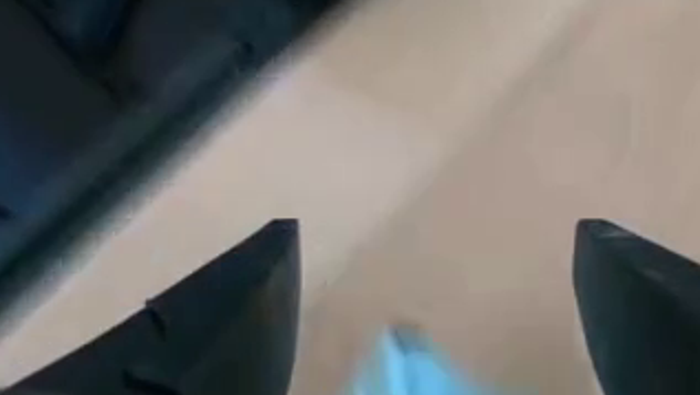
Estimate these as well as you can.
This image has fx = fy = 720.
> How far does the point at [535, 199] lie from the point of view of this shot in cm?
13.6 centimeters
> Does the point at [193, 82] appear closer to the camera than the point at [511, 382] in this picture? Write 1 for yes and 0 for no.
0
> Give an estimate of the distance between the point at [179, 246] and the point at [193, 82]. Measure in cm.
4.1 centimeters
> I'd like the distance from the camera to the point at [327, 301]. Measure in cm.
13.4 centimeters
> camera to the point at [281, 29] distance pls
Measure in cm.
16.7 centimeters
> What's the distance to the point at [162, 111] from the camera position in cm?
16.3 centimeters
